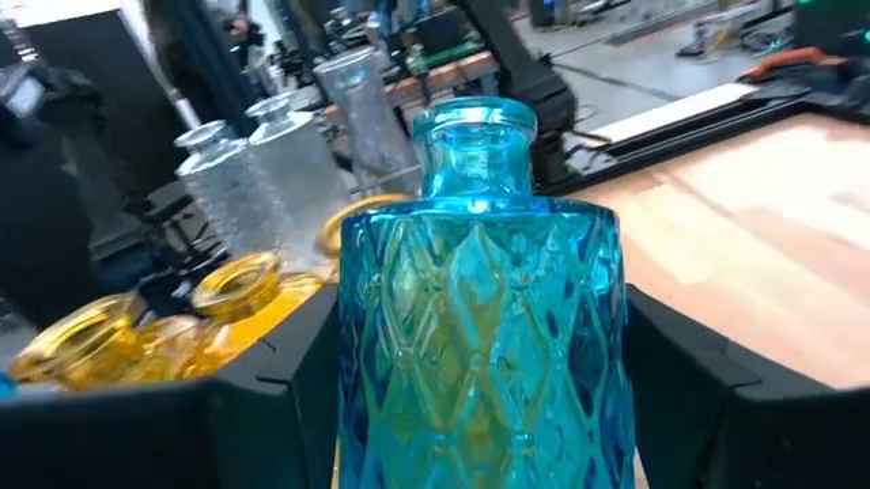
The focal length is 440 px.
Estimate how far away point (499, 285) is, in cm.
7.5
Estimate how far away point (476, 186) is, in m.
0.091
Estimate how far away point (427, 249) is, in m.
0.077
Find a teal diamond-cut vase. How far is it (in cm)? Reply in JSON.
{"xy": [479, 341], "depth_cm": 7.5}
